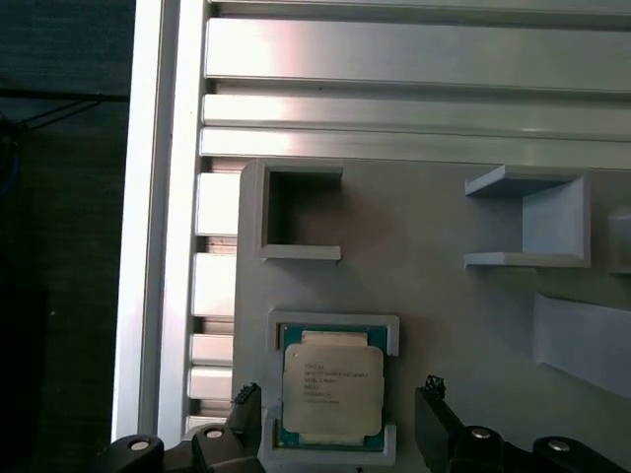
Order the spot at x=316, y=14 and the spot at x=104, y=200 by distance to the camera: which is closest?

The spot at x=316, y=14

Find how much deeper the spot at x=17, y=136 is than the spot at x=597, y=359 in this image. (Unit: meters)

About 0.805 m

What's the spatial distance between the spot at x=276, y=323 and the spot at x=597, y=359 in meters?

About 0.126 m

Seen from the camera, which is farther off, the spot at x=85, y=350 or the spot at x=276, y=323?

The spot at x=85, y=350

